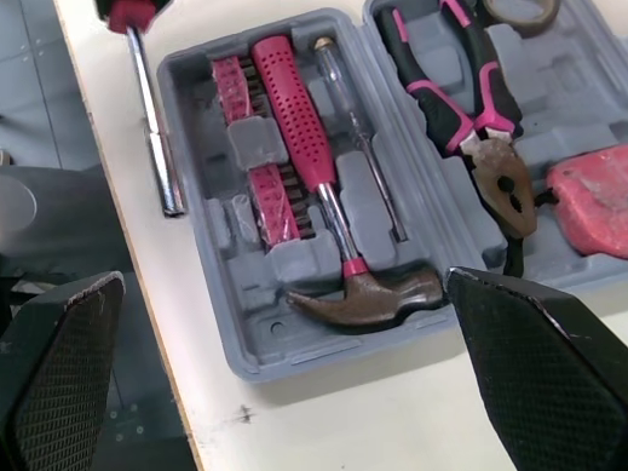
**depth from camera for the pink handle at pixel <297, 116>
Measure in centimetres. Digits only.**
26.7

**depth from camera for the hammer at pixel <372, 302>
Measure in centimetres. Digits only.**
23.0

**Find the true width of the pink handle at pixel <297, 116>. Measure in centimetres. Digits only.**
2.1

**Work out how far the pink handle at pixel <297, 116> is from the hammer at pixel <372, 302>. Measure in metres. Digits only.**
0.111

